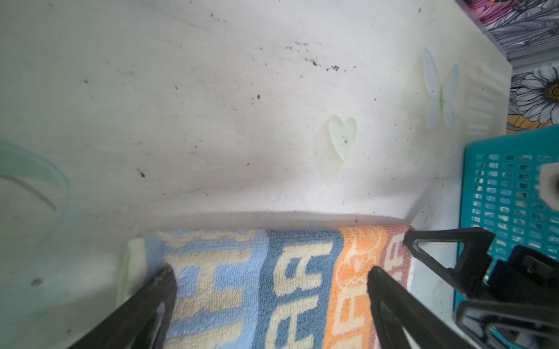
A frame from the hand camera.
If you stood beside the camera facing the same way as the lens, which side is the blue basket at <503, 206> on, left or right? Right.
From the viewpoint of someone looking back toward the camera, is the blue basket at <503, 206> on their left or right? Left.
